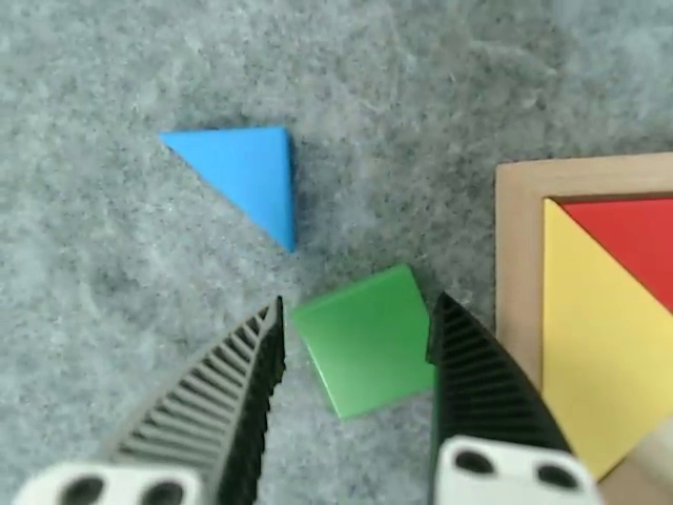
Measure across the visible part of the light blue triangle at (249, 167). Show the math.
True size ≈ 2.2 cm
Endpoints: (225, 195), (284, 128)
Size in pixels = √((284 − 225)² + (195 − 128)²) = 89 px
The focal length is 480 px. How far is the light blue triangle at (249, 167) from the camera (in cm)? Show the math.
Depth = focal length × true size / size in pixels = 480 × 2.2 / 89 = 11.9 cm
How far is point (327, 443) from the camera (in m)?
0.14
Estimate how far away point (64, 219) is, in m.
0.13
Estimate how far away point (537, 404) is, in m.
0.09
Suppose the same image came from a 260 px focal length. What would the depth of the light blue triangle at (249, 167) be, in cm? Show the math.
Depth = focal length × true size / size in pixels = 260 × 2.2 / 89 = 6.4 cm
